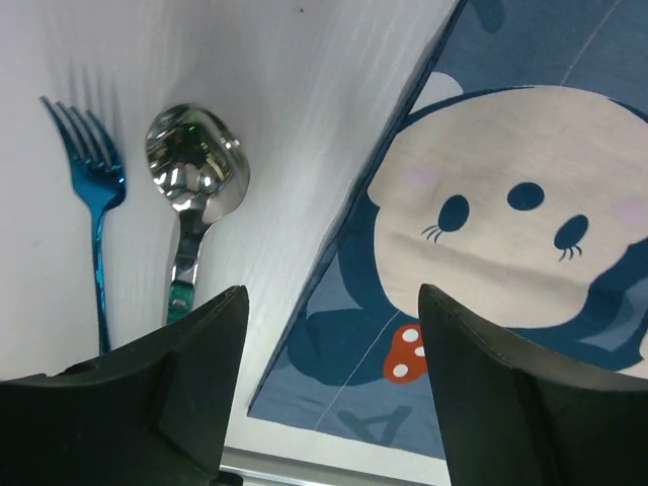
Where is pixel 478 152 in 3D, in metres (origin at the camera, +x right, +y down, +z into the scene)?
(0.061, -0.037, 0.161)

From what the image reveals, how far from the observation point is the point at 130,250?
19.6 centimetres

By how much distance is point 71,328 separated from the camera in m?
0.232

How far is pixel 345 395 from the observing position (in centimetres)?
26.2

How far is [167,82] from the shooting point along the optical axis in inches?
5.90

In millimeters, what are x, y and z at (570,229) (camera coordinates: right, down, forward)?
(111, -7, 180)

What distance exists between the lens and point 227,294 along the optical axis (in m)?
0.132

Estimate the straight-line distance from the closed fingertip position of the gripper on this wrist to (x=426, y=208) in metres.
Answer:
0.061

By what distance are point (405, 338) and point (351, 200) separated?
0.096 metres

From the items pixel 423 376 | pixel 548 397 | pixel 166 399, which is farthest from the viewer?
pixel 423 376

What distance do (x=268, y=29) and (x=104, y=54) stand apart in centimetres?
6.2

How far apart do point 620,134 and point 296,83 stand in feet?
0.424

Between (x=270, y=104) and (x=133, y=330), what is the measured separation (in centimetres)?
15.9

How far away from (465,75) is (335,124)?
0.051 m

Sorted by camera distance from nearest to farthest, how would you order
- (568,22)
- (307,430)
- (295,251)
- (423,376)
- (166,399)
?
(166,399), (568,22), (295,251), (423,376), (307,430)

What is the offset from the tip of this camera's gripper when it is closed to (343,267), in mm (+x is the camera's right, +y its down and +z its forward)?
(6, -7, 48)

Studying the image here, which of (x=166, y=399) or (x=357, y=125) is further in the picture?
(x=357, y=125)

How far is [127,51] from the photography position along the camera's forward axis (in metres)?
0.144

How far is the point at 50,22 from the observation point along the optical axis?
0.457 feet

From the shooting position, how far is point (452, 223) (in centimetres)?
18.0

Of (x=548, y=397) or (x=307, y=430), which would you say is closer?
(x=548, y=397)

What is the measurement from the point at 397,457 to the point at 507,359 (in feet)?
0.910

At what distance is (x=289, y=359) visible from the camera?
241mm

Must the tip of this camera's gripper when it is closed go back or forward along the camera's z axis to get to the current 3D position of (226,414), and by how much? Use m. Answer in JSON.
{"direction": "back", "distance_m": 0.028}

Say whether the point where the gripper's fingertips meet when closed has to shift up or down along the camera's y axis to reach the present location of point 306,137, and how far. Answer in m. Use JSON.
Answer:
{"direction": "up", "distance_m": 0.062}

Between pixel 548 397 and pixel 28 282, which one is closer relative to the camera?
pixel 548 397

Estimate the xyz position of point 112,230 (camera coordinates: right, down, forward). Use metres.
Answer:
(-0.105, -0.006, 0.190)
